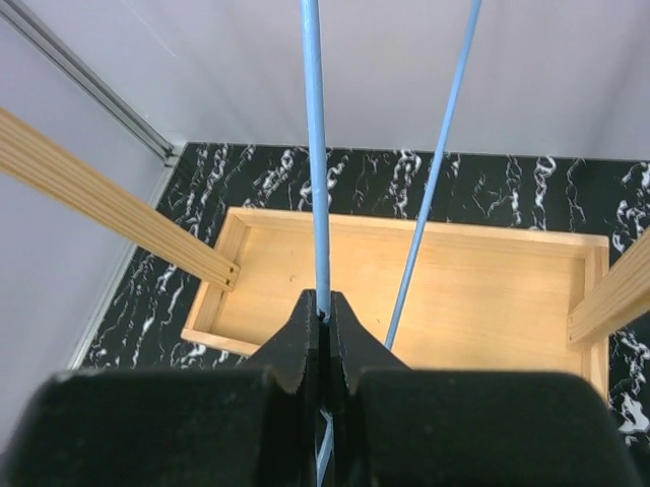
(1) How much more remote from the camera is the spot at pixel (77, 302) than the spot at pixel (43, 88)? Use cm. Number only.
Solution: 12
(2) What is the Euclidean distance between the spot at pixel (194, 185) and the spot at pixel (536, 98)? Use cm. Number only.
Solution: 64
(3) From the camera, how far is the spot at pixel (194, 185)? Use cm. Number only.
Solution: 83
(4) I need the actual distance from the spot at pixel (481, 340) to the spot at pixel (91, 36), not the on-screen one. Use cm. Number only.
Solution: 76
